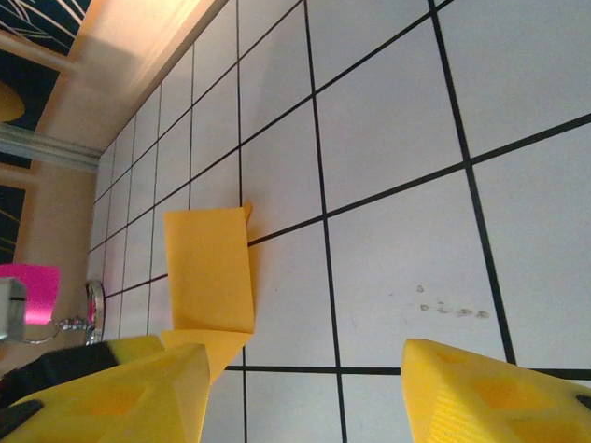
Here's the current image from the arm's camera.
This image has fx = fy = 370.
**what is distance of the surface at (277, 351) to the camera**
~11 inches

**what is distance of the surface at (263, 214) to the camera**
~12 inches

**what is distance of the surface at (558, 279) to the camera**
~6 inches

